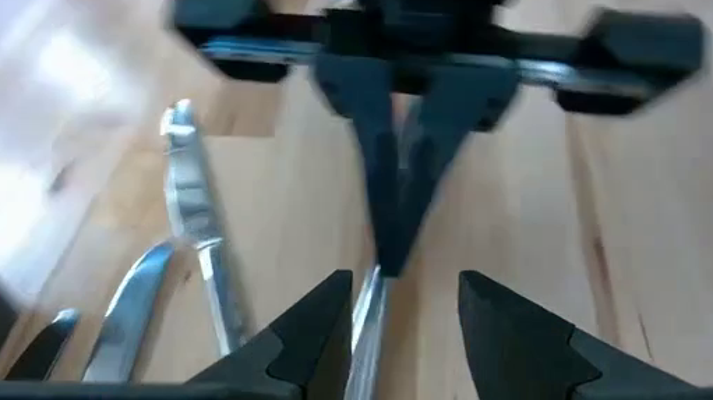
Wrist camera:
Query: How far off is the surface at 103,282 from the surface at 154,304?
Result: About 0.030 metres.
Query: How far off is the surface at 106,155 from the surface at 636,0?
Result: About 0.374 metres.
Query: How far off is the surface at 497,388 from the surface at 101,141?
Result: About 0.267 metres.
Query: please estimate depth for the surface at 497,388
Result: 0.082 metres.
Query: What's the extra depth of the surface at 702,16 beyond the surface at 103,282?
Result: About 0.095 metres further away.
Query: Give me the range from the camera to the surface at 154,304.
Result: It's 0.208 metres away.
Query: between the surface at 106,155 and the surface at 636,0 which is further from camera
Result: The surface at 636,0 is farther.
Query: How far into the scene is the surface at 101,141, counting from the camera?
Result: Somewhere near 0.270 metres.
